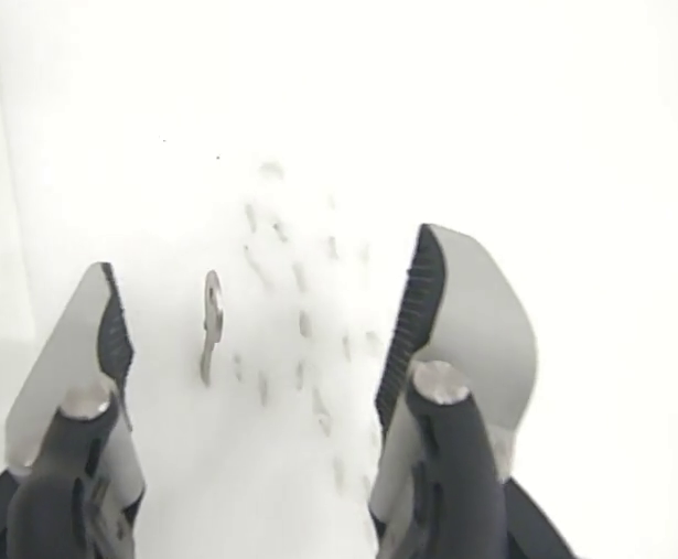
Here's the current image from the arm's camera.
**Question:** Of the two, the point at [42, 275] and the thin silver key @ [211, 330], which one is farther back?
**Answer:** thin silver key @ [211, 330]

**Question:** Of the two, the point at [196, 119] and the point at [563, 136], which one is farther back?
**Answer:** point at [563, 136]

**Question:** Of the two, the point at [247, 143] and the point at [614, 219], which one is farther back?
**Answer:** point at [614, 219]

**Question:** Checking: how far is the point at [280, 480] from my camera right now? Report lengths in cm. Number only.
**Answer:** 15.4

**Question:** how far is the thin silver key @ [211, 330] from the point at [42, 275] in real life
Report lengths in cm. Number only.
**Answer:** 4.9

